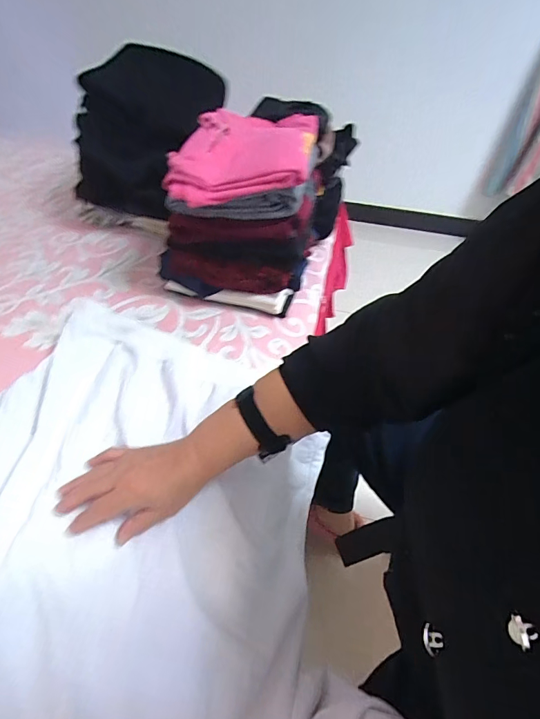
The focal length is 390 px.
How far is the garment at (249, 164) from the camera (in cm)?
60.6
